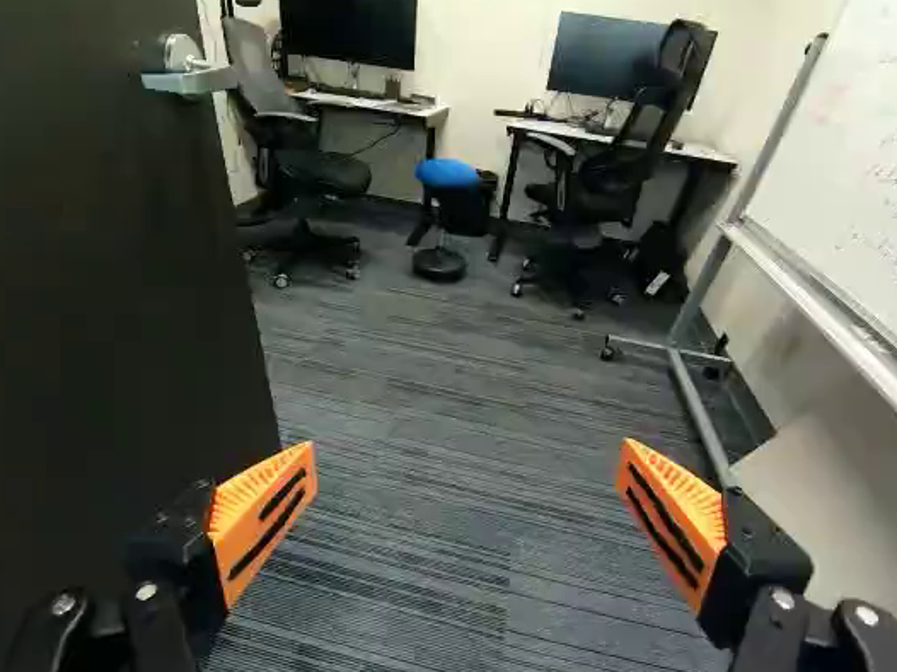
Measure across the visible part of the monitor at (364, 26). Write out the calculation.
Physical size ~ 79.1 cm
Opposite edges: (281, 15), (414, 33)
Size in the image = sqrt((414 - 281)**2 + (33 - 15)**2) = 134 px
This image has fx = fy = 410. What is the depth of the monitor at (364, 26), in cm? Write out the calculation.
Depth = focal length * physical size / size in the image = 410 * 79.1 / 134 = 242.0 cm
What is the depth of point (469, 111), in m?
2.644
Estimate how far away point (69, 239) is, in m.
0.407
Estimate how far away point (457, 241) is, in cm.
279.7
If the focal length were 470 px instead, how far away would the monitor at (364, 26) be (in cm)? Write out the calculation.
Depth = focal length * physical size / size in the image = 470 * 79.1 / 134 = 277.4 cm
